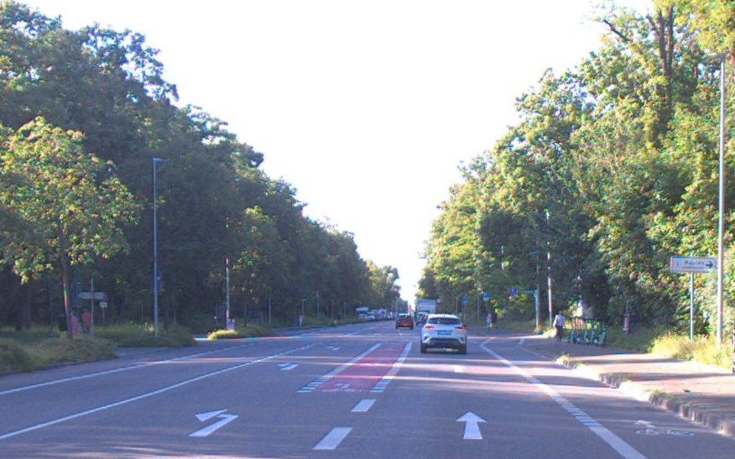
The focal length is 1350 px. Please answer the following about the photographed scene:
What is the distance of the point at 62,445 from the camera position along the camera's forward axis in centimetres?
1562

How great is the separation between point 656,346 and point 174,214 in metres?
29.9

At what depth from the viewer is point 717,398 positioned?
23907 millimetres

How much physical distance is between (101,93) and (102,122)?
1789 millimetres

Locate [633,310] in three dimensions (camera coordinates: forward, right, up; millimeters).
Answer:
(58156, 11588, -3362)

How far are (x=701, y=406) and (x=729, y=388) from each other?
450cm

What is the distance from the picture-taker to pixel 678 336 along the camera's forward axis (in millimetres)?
44077

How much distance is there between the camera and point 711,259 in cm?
4427

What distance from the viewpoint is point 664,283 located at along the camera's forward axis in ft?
163

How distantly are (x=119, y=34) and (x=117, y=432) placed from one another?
219 feet

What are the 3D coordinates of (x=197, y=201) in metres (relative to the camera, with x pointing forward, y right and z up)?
(66.27, -8.15, 1.26)

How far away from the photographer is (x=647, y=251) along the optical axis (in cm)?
5018

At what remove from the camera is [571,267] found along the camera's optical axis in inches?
2668

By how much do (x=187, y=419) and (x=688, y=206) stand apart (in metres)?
38.0

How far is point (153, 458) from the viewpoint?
47.3ft

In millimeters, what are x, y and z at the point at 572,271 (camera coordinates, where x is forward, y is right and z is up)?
(67073, 10231, -1971)

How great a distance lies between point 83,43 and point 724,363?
176ft

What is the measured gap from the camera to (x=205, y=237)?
68.1 meters
